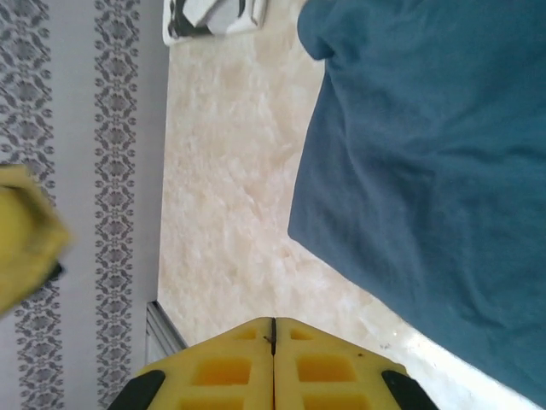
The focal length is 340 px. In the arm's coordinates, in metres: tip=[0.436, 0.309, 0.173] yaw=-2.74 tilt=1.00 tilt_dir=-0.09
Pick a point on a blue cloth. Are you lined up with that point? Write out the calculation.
Blue cloth: pixel (420, 192)
Where the gripper would land, going straight down: (481, 270)
Error right in the image ≈ -0.034 m
Error up in the image ≈ 0.040 m
Image right, in the arm's axes = (cos(yaw), sin(yaw)) = (cos(-2.74), sin(-2.74)) = (-0.920, -0.391)
Image up, in the arm's axes = (-sin(yaw), cos(yaw)) = (0.391, -0.920)
Move = error right · image right + error up · image up = -0.034 · (-0.920, -0.391) + 0.040 · (0.391, -0.920) = (0.047, -0.024) m
New position = tip + move = (0.436, 0.309) + (0.047, -0.024) = (0.483, 0.285) m
Distance to move = √(0.047² + (-0.024)²) = 0.053 m
Lined up (within 0.02 m)? 0.053 ≥ 0.02, so no
